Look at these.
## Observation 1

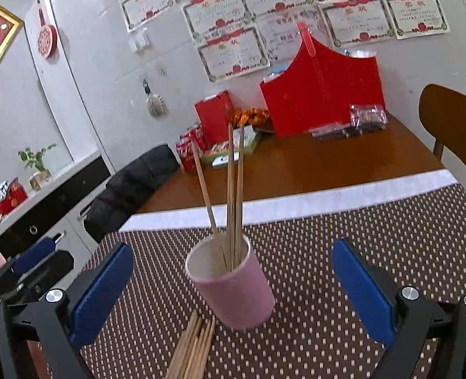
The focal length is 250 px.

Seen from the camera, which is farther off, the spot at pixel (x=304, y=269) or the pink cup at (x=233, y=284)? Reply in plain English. Out of the spot at pixel (x=304, y=269) and the pink cup at (x=233, y=284), the one further from the camera is the spot at pixel (x=304, y=269).
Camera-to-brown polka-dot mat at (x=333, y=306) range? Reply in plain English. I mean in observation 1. The brown polka-dot mat at (x=333, y=306) has a depth from the camera of 27.0 cm.
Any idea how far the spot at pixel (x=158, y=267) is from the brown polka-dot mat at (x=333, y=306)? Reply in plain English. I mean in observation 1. Between the spot at pixel (x=158, y=267) and the brown polka-dot mat at (x=333, y=306), the distance is 33.4 cm.
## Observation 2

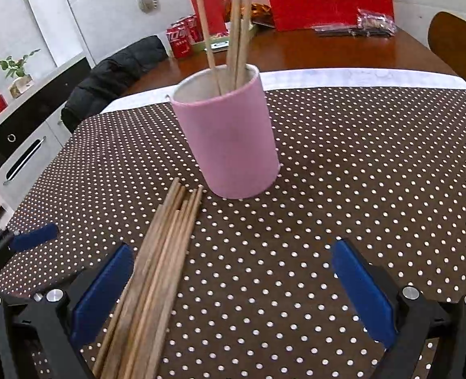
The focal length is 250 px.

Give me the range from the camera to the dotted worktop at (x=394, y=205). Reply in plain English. The dotted worktop at (x=394, y=205) appears at a camera distance of 19.1 cm.
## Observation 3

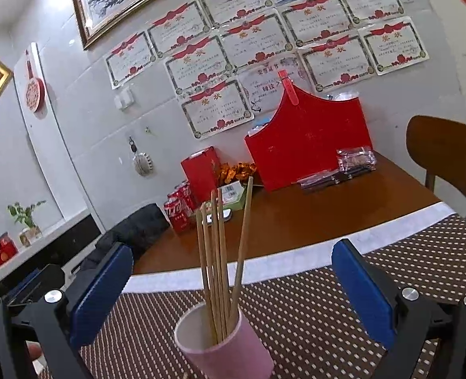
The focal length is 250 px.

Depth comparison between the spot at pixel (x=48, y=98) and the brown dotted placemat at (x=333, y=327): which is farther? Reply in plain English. Of the spot at pixel (x=48, y=98) and the brown dotted placemat at (x=333, y=327), the one with the larger depth is the spot at pixel (x=48, y=98).
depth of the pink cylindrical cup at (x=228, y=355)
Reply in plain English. Measured from the camera, the pink cylindrical cup at (x=228, y=355) is 21.0 cm away.
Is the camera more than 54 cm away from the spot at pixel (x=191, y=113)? yes
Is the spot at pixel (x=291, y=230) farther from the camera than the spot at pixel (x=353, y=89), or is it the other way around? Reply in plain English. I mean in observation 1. Of the spot at pixel (x=291, y=230) and the spot at pixel (x=353, y=89), the more remote from the camera is the spot at pixel (x=353, y=89).
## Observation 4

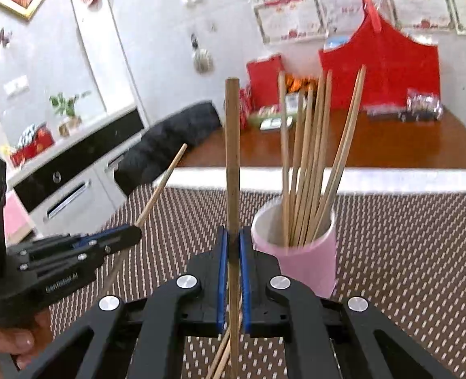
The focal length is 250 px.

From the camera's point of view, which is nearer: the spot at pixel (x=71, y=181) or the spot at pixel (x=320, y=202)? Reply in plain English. Comparing how far the spot at pixel (x=71, y=181) and the spot at pixel (x=320, y=202) are from the camera, the nearer is the spot at pixel (x=320, y=202).
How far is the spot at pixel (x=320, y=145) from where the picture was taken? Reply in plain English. The distance between the lens and the spot at pixel (x=320, y=145) is 23.6 cm.
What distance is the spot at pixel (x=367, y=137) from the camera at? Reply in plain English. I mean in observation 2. Seen from the camera, the spot at pixel (x=367, y=137) lies at a depth of 25.5 cm.
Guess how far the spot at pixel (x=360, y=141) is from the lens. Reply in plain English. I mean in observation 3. The estimated depth of the spot at pixel (x=360, y=141) from the camera is 73.8 cm.
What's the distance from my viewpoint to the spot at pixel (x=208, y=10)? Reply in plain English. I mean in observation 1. From where the picture was taken, the spot at pixel (x=208, y=10) is about 84.1 cm away.
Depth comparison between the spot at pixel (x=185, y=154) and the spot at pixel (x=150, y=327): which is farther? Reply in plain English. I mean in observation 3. Between the spot at pixel (x=185, y=154) and the spot at pixel (x=150, y=327), the more distant from the lens is the spot at pixel (x=185, y=154).
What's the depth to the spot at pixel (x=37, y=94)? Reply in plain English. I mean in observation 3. The camera's distance to the spot at pixel (x=37, y=94) comes out to 109.0 cm.
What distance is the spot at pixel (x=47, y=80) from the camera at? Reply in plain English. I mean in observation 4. As far as I can tell, the spot at pixel (x=47, y=80) is 108.3 cm from the camera.
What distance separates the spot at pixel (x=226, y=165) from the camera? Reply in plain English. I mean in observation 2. Seen from the camera, the spot at pixel (x=226, y=165) lies at a depth of 21.9 cm.
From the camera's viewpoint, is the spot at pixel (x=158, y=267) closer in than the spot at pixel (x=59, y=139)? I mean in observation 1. yes
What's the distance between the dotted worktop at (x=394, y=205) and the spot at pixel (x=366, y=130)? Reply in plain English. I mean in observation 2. Straight-line distance, the dotted worktop at (x=394, y=205) to the spot at pixel (x=366, y=130): 11.3 cm.
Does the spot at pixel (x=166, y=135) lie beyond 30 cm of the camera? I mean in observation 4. yes
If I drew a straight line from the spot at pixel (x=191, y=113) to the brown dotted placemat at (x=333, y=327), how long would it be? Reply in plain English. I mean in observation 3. The segment joining the spot at pixel (x=191, y=113) and the brown dotted placemat at (x=333, y=327) has a length of 96.5 cm.
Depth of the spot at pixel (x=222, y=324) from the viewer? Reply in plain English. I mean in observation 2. The z-distance from the camera to the spot at pixel (x=222, y=324) is 16.9 cm.
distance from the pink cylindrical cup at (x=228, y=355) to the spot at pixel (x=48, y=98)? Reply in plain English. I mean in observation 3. A string stretched from the pink cylindrical cup at (x=228, y=355) to the spot at pixel (x=48, y=98) would measure 165.0 cm.
